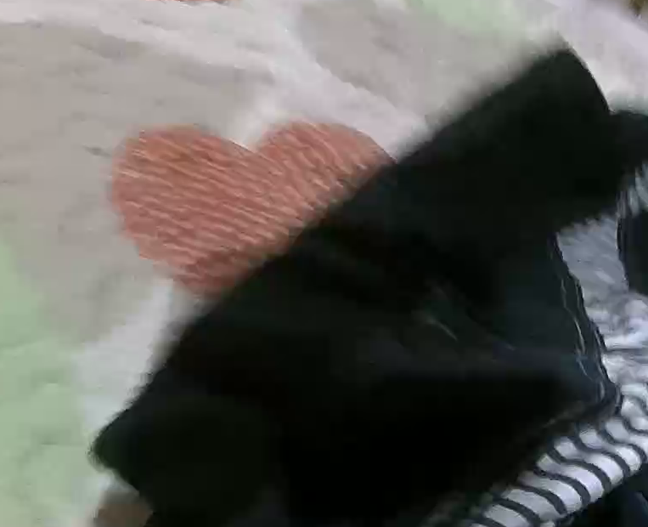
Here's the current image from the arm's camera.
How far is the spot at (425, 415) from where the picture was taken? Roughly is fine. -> 10 centimeters
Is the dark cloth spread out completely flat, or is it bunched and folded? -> It looks bunched and folded rather than completely flat.
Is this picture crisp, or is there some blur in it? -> It is rather blurry, with soft, smeared edges.
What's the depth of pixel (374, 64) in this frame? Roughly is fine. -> 21 centimeters
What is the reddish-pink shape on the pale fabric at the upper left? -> It is a heart design on the fabric, partly covered by dark cloth.
